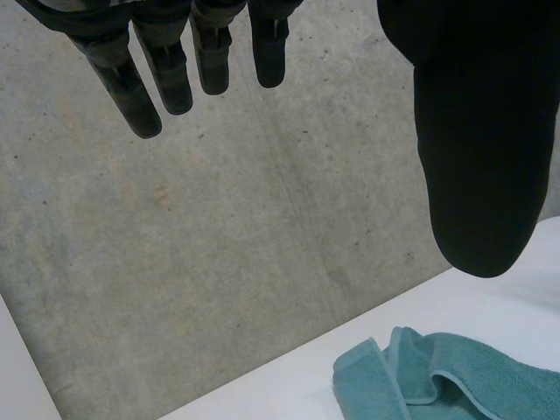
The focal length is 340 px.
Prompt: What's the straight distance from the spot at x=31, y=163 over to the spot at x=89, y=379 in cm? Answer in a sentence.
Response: The straight-line distance between the spot at x=31, y=163 and the spot at x=89, y=379 is 41.7 cm.

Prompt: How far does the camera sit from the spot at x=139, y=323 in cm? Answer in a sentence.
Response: The spot at x=139, y=323 appears at a camera distance of 66.6 cm.

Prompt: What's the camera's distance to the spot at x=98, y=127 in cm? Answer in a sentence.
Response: The estimated depth of the spot at x=98, y=127 from the camera is 64.1 cm.

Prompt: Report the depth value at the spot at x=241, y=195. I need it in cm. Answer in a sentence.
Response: From the lens, the spot at x=241, y=195 is about 70.9 cm away.

